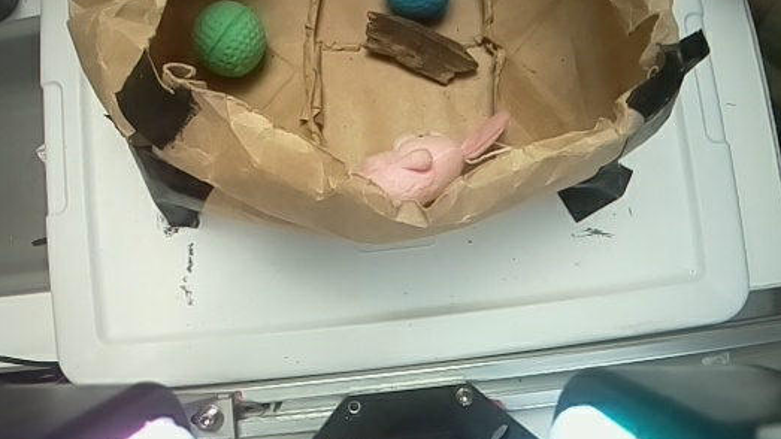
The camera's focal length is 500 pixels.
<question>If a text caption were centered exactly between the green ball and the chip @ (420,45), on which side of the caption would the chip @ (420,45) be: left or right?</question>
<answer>Right</answer>
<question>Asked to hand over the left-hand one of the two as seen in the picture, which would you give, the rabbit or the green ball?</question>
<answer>The green ball</answer>
